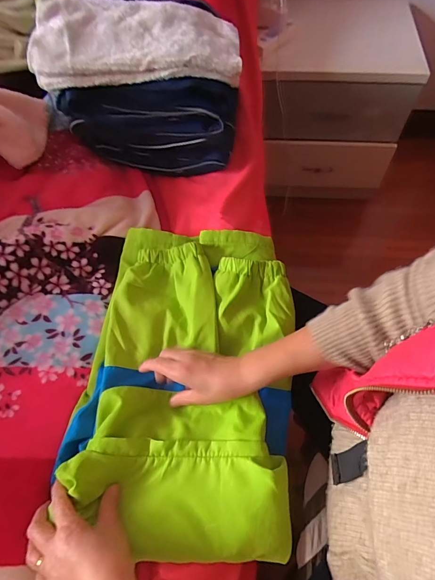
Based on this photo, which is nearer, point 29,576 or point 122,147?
point 29,576

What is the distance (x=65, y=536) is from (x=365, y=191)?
1456mm

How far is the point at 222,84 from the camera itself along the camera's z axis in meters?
0.62

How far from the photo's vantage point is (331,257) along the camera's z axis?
1.31 m

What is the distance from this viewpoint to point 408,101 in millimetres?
1022

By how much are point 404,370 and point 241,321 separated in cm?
30.2

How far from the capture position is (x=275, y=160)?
3.981ft

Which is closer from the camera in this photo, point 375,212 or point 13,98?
point 13,98

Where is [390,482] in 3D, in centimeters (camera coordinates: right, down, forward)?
(11.4, 12.7, 20.3)

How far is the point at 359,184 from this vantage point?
1.27 m

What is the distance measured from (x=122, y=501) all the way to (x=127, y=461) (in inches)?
1.76

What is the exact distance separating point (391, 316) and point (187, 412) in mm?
278

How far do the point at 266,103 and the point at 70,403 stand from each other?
3.367 ft

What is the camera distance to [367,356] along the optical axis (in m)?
0.36

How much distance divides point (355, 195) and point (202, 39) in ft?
3.18

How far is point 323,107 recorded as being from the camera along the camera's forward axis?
1.07 metres

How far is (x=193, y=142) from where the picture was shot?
27.09 inches

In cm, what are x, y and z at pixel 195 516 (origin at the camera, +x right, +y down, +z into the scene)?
(-2.4, 25.9, 36.1)

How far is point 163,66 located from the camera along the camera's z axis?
0.60 meters

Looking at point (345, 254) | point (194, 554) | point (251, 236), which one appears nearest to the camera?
point (194, 554)

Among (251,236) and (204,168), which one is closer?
(251,236)

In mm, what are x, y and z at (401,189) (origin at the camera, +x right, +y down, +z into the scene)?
(760, -409, 1390)

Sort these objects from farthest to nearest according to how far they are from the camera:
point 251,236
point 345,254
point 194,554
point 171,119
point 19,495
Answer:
point 345,254 → point 171,119 → point 251,236 → point 19,495 → point 194,554
